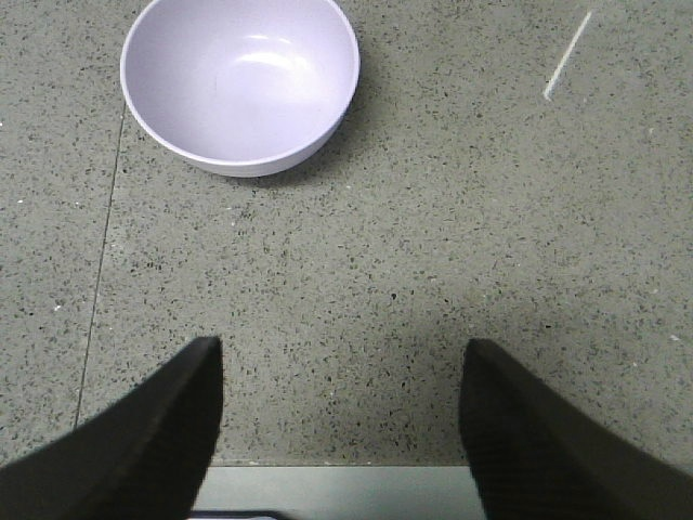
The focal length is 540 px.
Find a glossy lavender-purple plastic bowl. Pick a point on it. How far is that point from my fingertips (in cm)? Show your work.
Where the fingertips would meet: pixel (345, 377), depth ≈ 12.0 cm
Glossy lavender-purple plastic bowl: pixel (240, 81), depth ≈ 35.1 cm
Forward = object depth − fingertip depth = 35.1 − 12.0 = 23.1 cm
Right of the fingertips ≈ -6.8 cm
Down from the fingertips ≈ -13.5 cm
Distance = √(forward² + right² + down²) = √(23.1² + (-6.8)² + (-13.5)²) = 27.6 cm
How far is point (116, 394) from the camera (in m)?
0.297
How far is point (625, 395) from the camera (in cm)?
30.2
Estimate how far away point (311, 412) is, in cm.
29.6
